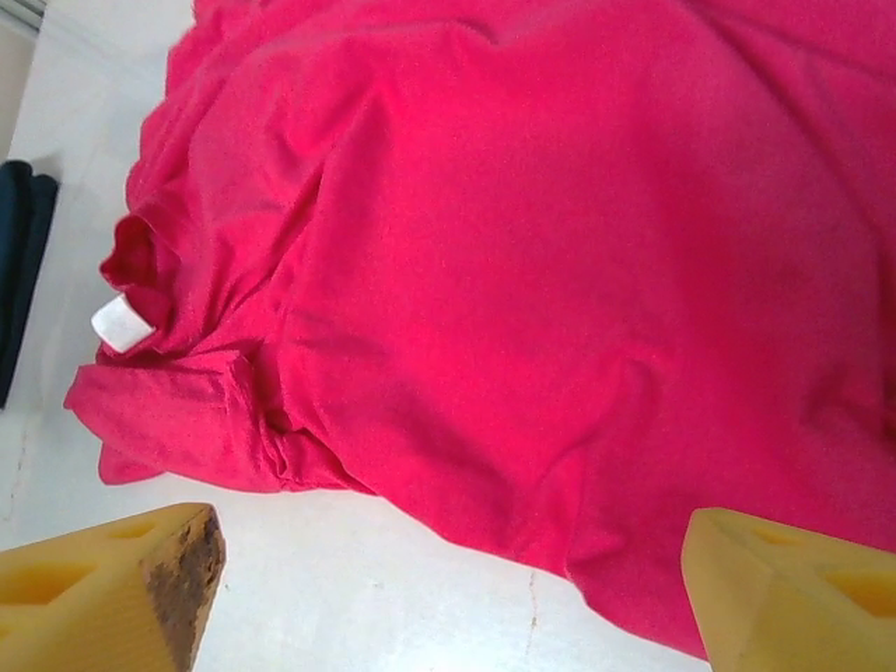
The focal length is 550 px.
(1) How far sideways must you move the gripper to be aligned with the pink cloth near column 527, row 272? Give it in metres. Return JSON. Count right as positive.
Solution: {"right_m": 0.033}
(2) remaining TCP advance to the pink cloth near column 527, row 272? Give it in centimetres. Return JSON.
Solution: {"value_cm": 15.8}
